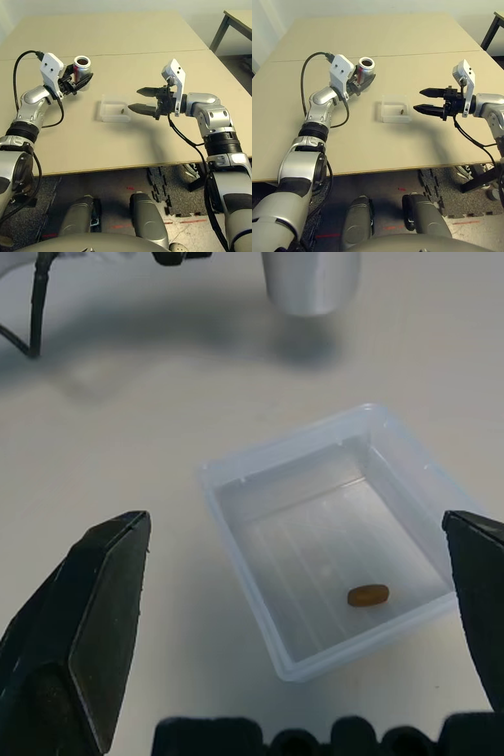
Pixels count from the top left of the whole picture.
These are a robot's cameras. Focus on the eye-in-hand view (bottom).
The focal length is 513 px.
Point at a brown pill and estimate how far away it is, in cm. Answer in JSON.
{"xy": [369, 595], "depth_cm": 24.4}
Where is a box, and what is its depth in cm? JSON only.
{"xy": [335, 539], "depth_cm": 27.6}
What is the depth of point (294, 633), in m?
0.241
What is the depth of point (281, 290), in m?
0.322
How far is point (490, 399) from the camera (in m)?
0.330
